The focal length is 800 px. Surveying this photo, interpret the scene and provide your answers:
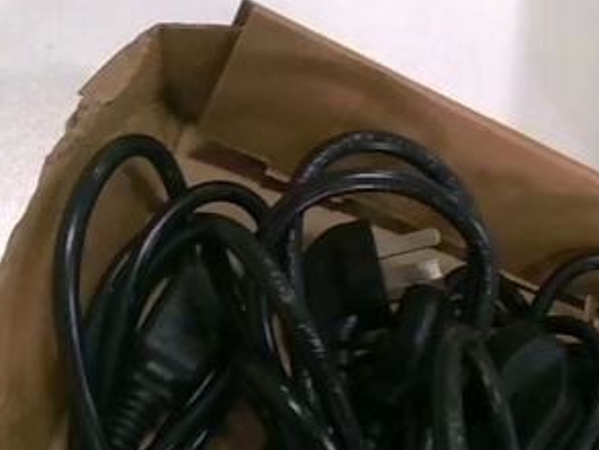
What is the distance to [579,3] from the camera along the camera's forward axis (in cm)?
36.0

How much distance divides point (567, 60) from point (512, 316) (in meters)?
0.13

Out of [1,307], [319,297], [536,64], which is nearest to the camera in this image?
[1,307]

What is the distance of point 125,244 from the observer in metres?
0.25

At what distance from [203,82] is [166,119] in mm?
20

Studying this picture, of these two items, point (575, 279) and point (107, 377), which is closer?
point (107, 377)

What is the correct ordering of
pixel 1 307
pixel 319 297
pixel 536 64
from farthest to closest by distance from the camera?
1. pixel 536 64
2. pixel 319 297
3. pixel 1 307

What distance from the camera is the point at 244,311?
0.22 m

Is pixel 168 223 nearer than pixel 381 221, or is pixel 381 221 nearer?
pixel 168 223

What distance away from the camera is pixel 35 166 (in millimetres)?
265

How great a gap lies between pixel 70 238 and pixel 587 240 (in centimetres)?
17.2

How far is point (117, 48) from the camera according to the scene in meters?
0.29

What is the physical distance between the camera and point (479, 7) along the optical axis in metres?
0.34

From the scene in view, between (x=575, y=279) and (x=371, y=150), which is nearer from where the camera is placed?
(x=371, y=150)

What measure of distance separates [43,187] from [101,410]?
0.200 ft

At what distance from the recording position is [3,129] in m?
0.27

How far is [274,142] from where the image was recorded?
0.863 ft

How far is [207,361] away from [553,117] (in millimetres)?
188

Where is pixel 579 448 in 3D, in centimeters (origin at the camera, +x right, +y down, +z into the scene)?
(8.1, 6.5, 22.4)

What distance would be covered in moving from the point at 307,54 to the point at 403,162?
0.04 metres

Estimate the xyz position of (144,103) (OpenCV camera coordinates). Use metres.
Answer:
(-0.047, -0.037, 0.252)

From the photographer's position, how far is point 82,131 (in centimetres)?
22.5

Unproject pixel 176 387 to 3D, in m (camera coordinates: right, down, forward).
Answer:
(-0.034, 0.046, 0.229)
